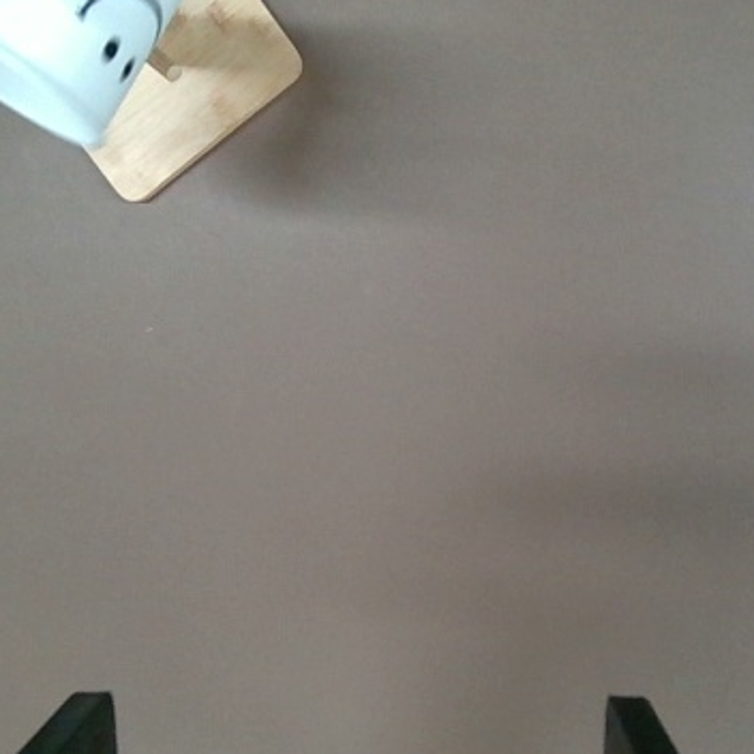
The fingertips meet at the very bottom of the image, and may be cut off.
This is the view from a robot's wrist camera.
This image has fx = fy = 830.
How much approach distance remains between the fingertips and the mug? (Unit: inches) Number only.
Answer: 6.2
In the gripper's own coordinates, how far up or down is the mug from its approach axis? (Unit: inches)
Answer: 7.6 up
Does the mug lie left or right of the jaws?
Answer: left
